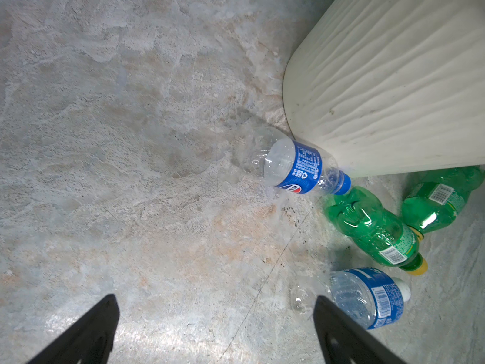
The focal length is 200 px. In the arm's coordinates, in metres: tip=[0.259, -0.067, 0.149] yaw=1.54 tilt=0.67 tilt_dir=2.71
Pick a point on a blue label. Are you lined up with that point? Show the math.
Blue label: pixel (301, 180)
Where the gripper would land if it went straight down: (174, 254)
Error right in the image ≈ 0.137 m
Error up in the image ≈ 0.078 m
Image right, in the arm's axes = (cos(yaw), sin(yaw)) = (cos(1.54), sin(1.54)) = (0.031, 1.000)
Image up, in the arm's axes = (-sin(yaw), cos(yaw)) = (-1.000, 0.031)
Move = error right × image right + error up × image up = 0.137 × (0.031, 1.000) + 0.078 × (-1.000, 0.031) = (-0.074, 0.139) m
Goal = tip + move = (0.259, -0.067) + (-0.074, 0.139) = (0.185, 0.072) m
Distance to move = √((-0.074)² + 0.139²) = 0.157 m
Lined up (within 0.02 m)? 0.157 ≥ 0.02, so no
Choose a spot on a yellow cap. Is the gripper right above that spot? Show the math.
Yellow cap: pixel (423, 268)
Where the gripper would land if it went straight down: (174, 254)
Error right in the image ≈ 0.341 m
Error up in the image ≈ -0.028 m
Image right, in the arm's axes = (cos(yaw), sin(yaw)) = (cos(1.54), sin(1.54)) = (0.031, 1.000)
Image up, in the arm's axes = (-sin(yaw), cos(yaw)) = (-1.000, 0.031)
Move = error right × image right + error up × image up = 0.341 × (0.031, 1.000) + (-0.028) × (-1.000, 0.031) = (0.039, 0.340) m
Goal = tip + move = (0.259, -0.067) + (0.039, 0.340) = (0.298, 0.273) m
Distance to move = √(0.039² + 0.340²) = 0.342 m
Lined up (within 0.02 m)? 0.342 ≥ 0.02, so no
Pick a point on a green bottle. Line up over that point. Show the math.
Green bottle: pixel (356, 213)
Where the gripper would land if it went straight down: (174, 254)
Error right in the image ≈ 0.220 m
Error up in the image ≈ 0.044 m
Image right, in the arm's axes = (cos(yaw), sin(yaw)) = (cos(1.54), sin(1.54)) = (0.031, 1.000)
Image up, in the arm's axes = (-sin(yaw), cos(yaw)) = (-1.000, 0.031)
Move = error right × image right + error up × image up = 0.220 × (0.031, 1.000) + 0.044 × (-1.000, 0.031) = (-0.037, 0.221) m
Goal = tip + move = (0.259, -0.067) + (-0.037, 0.221) = (0.222, 0.154) m
Distance to move = √((-0.037)² + 0.221²) = 0.224 m
Lined up before moving (within 0.02 m)? 0.224 ≥ 0.02, so no
